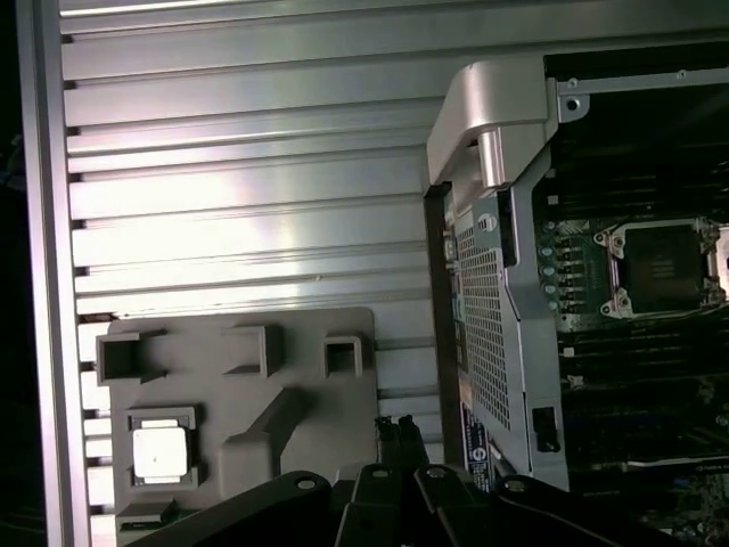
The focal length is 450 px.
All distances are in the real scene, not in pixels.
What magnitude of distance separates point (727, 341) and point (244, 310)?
381 millimetres

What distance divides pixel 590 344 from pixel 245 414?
277mm

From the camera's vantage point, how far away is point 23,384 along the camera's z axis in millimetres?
1192

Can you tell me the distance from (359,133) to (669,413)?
32.9cm

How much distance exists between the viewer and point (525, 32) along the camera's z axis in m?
0.369

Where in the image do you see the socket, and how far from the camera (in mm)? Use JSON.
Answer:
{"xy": [662, 268], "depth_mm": 346}

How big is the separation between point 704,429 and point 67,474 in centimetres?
49.4

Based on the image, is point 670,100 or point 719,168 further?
point 719,168

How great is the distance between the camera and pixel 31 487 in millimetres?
1196

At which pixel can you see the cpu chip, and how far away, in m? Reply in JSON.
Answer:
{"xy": [158, 452], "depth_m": 0.351}

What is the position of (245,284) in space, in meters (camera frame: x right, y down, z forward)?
(-0.096, 0.002, 0.373)

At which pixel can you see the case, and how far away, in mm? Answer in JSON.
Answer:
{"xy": [484, 341], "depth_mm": 265}

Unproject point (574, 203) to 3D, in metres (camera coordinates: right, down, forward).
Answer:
(0.165, -0.061, 0.348)

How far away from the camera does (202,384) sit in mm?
366

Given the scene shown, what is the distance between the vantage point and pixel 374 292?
1.215ft

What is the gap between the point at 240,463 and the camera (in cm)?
22.5

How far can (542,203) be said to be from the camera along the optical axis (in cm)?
34.7

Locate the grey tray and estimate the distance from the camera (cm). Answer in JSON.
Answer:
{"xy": [306, 341], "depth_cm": 36.6}

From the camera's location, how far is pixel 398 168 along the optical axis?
371 mm

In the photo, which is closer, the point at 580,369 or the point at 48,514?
the point at 580,369

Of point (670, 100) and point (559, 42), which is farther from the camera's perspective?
point (559, 42)
